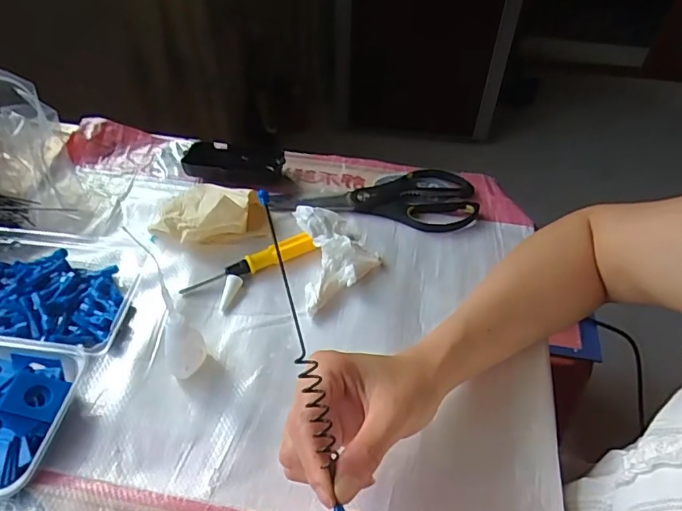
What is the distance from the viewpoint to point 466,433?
40.4 centimetres

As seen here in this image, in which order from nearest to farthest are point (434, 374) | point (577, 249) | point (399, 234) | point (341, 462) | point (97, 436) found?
point (341, 462), point (434, 374), point (97, 436), point (577, 249), point (399, 234)

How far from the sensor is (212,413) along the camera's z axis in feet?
1.32

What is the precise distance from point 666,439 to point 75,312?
1.494 feet

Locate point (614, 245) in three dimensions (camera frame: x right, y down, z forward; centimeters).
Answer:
(22.0, -0.8, 42.3)

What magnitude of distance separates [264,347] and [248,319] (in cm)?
3.4

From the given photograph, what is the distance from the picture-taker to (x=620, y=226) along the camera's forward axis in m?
0.43

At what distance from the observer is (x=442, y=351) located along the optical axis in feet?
1.18

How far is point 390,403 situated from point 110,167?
46.9 centimetres

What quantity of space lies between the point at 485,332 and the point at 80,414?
316 millimetres

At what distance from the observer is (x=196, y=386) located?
1.372 feet

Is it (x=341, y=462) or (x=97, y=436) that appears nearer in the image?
(x=341, y=462)

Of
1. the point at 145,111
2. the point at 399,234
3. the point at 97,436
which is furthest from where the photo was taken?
the point at 145,111

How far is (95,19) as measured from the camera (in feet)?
4.59

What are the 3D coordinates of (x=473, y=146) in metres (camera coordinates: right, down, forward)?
(0.560, -0.462, 2.215)

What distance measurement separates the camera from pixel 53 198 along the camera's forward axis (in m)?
0.53

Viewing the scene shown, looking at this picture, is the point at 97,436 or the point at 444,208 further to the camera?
the point at 444,208

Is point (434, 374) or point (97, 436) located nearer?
point (434, 374)

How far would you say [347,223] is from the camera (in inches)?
21.15

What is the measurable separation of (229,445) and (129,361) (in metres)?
0.12

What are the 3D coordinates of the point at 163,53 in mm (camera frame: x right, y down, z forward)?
(-517, -589, 1509)

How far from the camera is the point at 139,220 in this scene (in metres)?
0.55

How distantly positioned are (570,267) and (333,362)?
23.2 cm
